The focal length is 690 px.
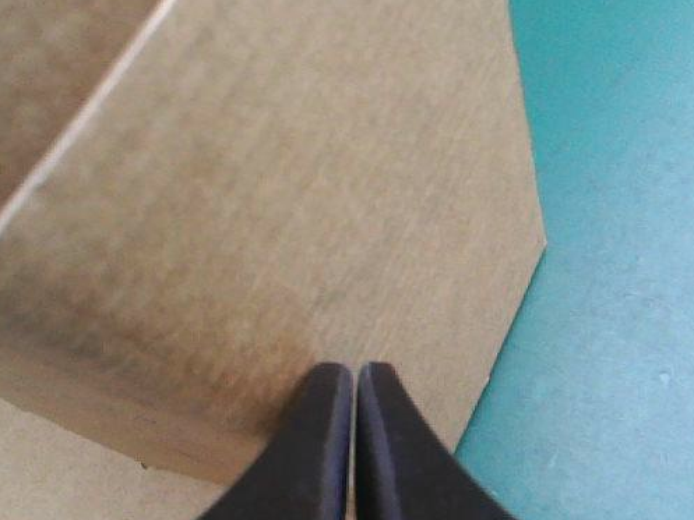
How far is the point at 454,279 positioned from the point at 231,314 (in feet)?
0.284

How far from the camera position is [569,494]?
0.209 m

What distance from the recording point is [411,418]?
0.323 ft

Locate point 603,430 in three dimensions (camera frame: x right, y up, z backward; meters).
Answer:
(0.078, -0.052, -0.214)

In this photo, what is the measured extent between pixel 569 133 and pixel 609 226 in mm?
43

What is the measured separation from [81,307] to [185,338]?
0.72 inches

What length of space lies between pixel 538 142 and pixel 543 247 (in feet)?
0.152

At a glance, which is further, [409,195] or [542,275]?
[542,275]

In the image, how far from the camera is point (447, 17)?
12.6 centimetres

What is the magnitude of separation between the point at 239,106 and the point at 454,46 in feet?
0.194

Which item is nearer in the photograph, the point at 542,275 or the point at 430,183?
the point at 430,183

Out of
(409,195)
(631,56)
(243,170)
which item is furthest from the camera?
(631,56)

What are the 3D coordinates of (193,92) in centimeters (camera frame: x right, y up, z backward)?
(-1.8, 2.0, -8.2)

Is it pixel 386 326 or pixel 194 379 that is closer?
pixel 194 379

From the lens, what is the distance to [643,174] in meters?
0.245

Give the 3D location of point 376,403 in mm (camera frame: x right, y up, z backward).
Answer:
(4, -21, -102)

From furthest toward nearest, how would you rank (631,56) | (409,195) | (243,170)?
(631,56)
(409,195)
(243,170)

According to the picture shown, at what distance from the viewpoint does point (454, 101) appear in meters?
0.141

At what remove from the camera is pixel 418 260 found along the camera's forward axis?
15.1cm

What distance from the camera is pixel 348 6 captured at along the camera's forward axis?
3.97 inches

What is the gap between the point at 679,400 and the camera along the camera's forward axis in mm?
211

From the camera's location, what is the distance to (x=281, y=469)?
85 millimetres

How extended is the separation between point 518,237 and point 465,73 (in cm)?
8.4
